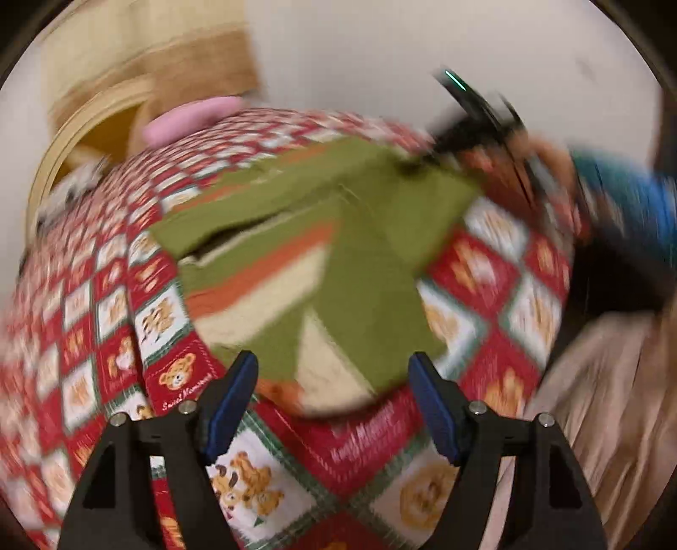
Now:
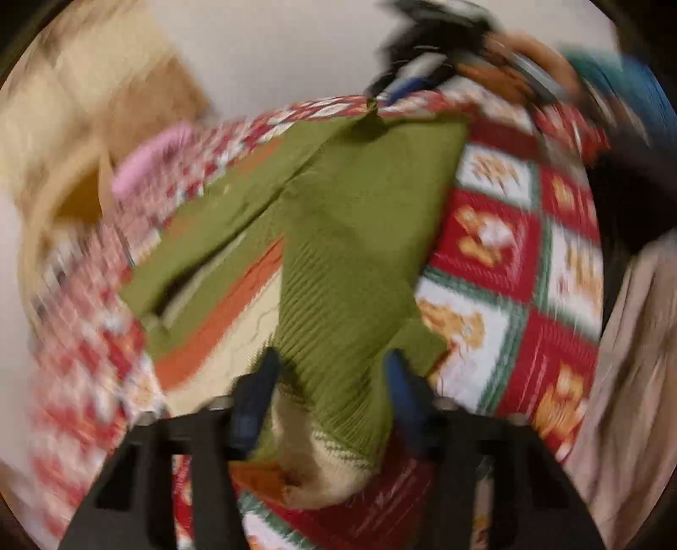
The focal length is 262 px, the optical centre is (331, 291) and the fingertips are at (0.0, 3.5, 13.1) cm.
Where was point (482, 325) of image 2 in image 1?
[457, 327]
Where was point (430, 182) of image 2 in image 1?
[444, 219]
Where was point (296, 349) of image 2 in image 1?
[327, 308]
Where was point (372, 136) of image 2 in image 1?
[409, 170]
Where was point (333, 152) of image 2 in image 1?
[375, 173]
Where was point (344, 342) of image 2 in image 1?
[368, 313]
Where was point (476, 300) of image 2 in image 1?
[456, 309]
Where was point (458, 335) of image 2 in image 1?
[438, 327]
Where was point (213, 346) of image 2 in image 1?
[248, 292]
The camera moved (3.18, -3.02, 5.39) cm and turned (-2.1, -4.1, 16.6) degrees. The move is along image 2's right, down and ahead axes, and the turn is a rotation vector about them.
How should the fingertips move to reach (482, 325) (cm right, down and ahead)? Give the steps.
In image 1: (457, 327)
Lens distortion: too large to triangulate
Depth by eye ~ 13.4 cm
Right of the camera ~ 8.9 cm
Down from the camera ~ 2.0 cm
From the fingertips = (right, down, depth) - fingertips = (8.9, 2.0, 13.4) - (0.0, 3.5, 13.1) = (8.9, -1.5, 0.3) cm
Would the fingertips close on that exact spot? no
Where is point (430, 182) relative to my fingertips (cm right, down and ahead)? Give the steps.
In image 1: (444, 219)
Lens distortion: too large to triangulate
Depth by eye ~ 19.1 cm
Right of the camera ~ 8.2 cm
Down from the camera ~ -9.0 cm
From the fingertips = (right, down, depth) - fingertips = (8.2, -9.0, 19.1) - (0.0, 3.5, 13.1) = (8.2, -12.5, 6.0) cm
Would the fingertips close on that exact spot? no
